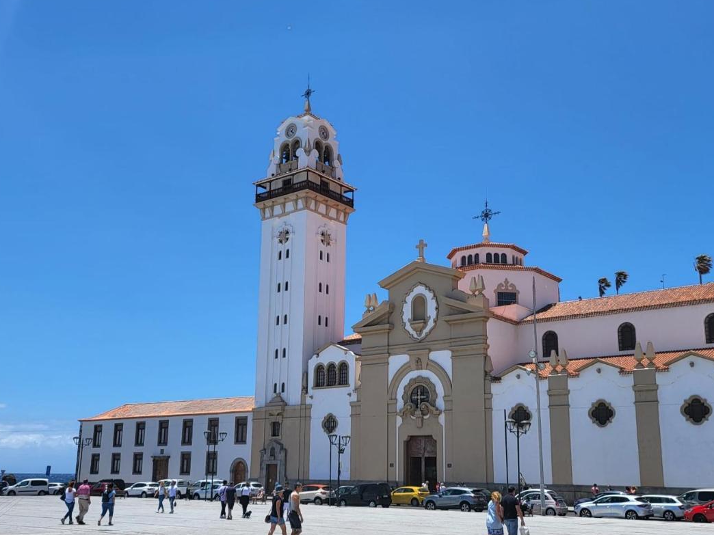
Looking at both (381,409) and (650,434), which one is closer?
(650,434)

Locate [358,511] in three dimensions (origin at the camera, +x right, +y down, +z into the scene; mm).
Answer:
(54, 12493, 38519)

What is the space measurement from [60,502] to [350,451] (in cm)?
1939

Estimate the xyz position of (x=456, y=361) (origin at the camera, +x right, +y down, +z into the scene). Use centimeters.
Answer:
(667, 633, 5047)

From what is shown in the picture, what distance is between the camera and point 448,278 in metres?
52.4

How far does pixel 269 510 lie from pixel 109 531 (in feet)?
56.8

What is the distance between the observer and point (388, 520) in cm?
3079

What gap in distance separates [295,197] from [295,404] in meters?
16.5

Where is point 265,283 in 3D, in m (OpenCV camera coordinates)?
(-7.50, 1.35, 61.78)

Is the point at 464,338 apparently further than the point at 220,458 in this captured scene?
No

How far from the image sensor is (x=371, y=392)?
178 feet

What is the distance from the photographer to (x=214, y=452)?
62.0 m

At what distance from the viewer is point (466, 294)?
51.8 m

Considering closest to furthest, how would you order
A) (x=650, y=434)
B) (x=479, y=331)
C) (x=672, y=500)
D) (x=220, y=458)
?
(x=672, y=500) < (x=650, y=434) < (x=479, y=331) < (x=220, y=458)

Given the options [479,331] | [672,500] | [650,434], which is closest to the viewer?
[672,500]

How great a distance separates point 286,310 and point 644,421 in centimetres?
2844

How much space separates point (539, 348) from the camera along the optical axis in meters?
52.0

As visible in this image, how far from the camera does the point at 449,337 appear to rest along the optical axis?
5124 centimetres

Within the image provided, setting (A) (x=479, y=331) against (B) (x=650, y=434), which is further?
(A) (x=479, y=331)

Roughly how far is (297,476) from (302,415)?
4482 millimetres

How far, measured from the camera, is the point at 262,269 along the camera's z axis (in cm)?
6224

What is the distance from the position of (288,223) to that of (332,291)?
21.5ft

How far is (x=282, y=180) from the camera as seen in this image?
62.9m
